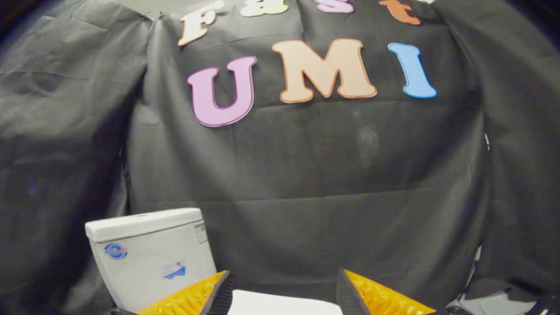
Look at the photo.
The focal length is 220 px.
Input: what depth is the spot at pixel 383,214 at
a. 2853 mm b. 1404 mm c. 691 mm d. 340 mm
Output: c
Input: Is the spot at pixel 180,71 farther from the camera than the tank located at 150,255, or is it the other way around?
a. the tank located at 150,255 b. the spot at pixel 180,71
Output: b
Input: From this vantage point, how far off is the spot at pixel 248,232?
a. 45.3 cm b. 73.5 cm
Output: b
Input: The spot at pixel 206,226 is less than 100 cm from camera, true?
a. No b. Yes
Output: b
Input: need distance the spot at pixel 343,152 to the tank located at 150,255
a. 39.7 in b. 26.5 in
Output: b
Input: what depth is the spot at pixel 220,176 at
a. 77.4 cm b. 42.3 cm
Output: a
